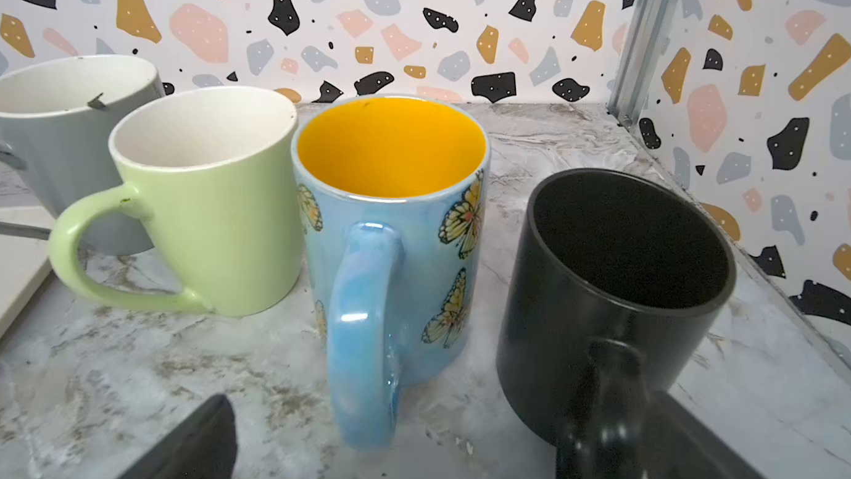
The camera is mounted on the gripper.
Query: Depth to the black mug at (619, 272), please. Use centimeters. Answer in a sentence.
Result: From the look of it, the black mug at (619, 272) is 22.0 centimetres from the camera.
Query: What left-right shift would put the TCP in line with the black mug at (619, 272), in centimeters? Answer in a sentence.
Result: The TCP must translate sideways to align with the black mug at (619, 272), by 9.4 centimetres right.
